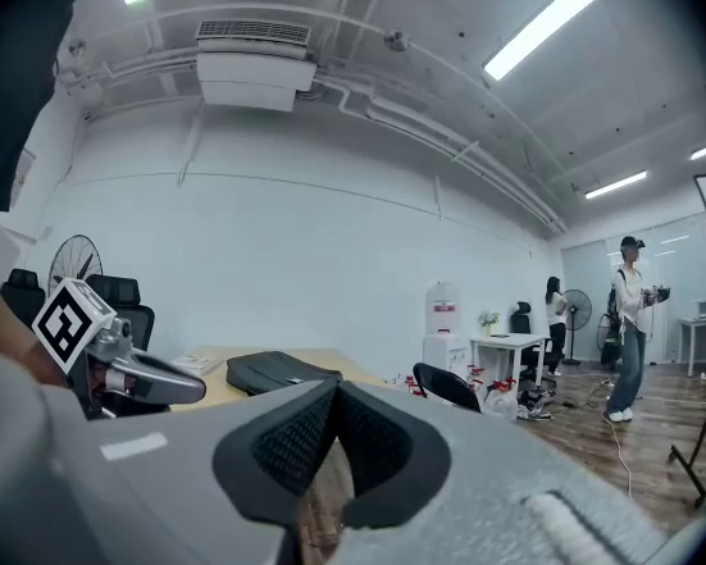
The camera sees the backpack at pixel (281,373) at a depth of 66.4 centimetres.
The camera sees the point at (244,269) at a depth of 126.1 centimetres.
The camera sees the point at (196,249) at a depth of 115.4 centimetres.
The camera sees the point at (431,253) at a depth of 183.2 centimetres.
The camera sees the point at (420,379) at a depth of 100.8 centimetres.
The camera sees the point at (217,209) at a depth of 123.1 centimetres.
